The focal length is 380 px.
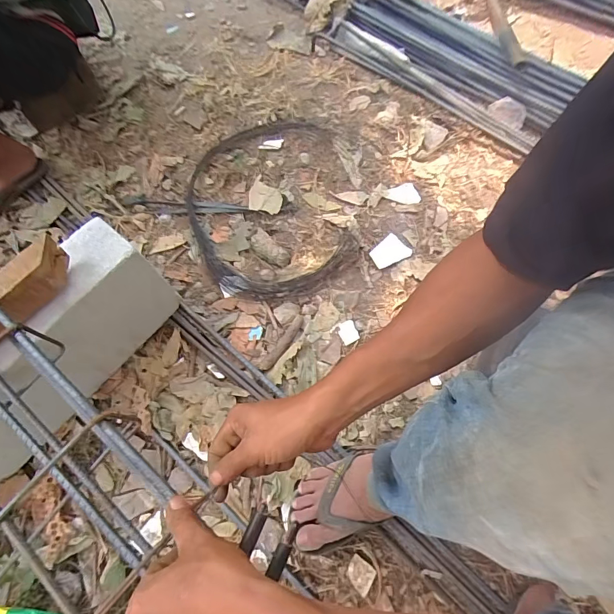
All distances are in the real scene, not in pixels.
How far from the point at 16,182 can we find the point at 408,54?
972 millimetres

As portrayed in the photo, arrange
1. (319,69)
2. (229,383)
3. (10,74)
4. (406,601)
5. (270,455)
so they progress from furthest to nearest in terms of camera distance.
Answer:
(319,69)
(10,74)
(229,383)
(406,601)
(270,455)

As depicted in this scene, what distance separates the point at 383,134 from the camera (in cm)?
90.8

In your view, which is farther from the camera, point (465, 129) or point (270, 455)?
point (465, 129)

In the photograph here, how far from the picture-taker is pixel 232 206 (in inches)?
33.04

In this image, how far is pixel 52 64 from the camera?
778mm

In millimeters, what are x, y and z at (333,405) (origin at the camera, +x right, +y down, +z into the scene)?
(24, 91, 354)

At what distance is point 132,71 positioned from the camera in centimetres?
100.4

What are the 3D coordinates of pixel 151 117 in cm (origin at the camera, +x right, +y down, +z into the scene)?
(-38.8, -47.5, 95.6)

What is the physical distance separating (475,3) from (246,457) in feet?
4.537

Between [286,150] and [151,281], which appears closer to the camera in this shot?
[151,281]

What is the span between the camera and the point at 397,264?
765 millimetres

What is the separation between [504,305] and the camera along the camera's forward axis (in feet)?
1.161

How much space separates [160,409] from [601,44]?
1375mm

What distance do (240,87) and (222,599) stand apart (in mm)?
1043

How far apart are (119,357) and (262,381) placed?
257 mm

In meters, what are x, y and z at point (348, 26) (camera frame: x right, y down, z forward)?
(0.110, -0.749, 1.021)

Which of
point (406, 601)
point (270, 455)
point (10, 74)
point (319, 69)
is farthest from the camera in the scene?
point (319, 69)

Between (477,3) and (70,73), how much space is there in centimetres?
111.8

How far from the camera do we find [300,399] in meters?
0.359

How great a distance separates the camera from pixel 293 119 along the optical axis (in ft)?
3.016

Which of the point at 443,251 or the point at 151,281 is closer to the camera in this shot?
the point at 151,281

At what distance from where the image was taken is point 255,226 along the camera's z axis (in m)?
0.814
